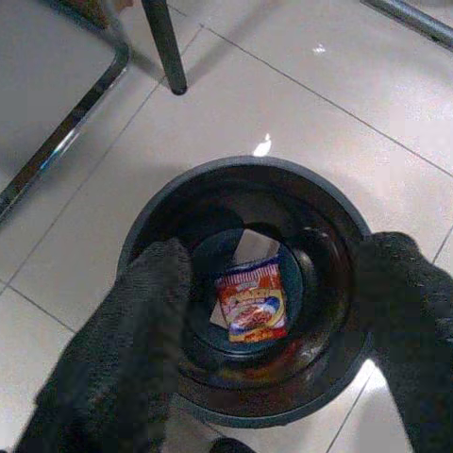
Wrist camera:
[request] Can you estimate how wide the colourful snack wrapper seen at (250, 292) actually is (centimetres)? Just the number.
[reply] 10.2
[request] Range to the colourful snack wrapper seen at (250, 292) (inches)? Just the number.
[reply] 23.8
